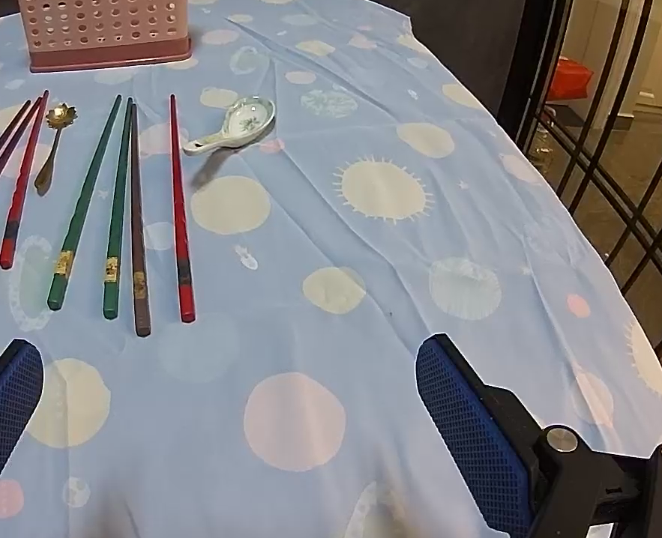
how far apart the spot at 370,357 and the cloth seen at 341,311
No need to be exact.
3 centimeters

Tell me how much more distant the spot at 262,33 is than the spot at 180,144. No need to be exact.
17 centimeters

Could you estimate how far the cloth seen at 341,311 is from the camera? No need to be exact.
25 centimeters

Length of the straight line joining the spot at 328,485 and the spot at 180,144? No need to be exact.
26 centimeters

